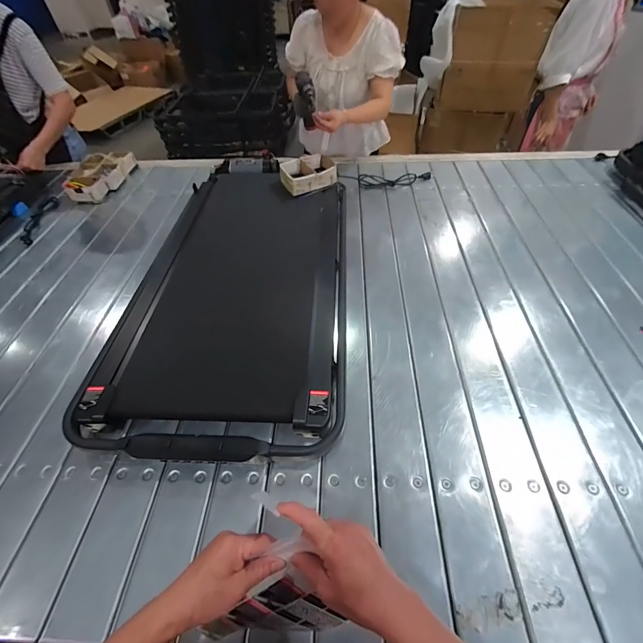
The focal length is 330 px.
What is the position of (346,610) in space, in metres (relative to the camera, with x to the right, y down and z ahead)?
(0.023, 0.257, 0.302)

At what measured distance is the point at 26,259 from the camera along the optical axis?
3.665 ft

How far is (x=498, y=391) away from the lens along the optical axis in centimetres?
70.8

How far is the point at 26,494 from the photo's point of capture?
641 mm

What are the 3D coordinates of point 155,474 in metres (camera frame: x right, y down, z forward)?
(-0.313, 0.289, 0.643)

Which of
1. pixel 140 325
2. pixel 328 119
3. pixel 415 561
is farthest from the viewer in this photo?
pixel 328 119

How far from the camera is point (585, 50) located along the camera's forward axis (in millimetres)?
1518

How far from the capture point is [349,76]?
1278mm

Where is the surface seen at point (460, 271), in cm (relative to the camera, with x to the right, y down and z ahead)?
(42.1, -15.2, 99.2)

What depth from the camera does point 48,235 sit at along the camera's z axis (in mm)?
1230

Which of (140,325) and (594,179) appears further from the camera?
(594,179)

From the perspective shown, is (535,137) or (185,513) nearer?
(185,513)

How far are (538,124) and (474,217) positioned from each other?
1.15 m

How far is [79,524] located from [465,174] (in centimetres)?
159.8

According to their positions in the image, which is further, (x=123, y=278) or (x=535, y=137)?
(x=535, y=137)

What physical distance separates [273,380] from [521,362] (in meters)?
0.58

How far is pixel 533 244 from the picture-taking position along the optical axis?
1041mm

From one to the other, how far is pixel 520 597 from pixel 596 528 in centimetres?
17.8

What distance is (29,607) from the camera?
52.9 centimetres

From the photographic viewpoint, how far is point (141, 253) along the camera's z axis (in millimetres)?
1113

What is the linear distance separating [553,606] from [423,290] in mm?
690

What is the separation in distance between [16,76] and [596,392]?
229.9cm

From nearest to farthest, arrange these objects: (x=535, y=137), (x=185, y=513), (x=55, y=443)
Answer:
1. (x=185, y=513)
2. (x=55, y=443)
3. (x=535, y=137)
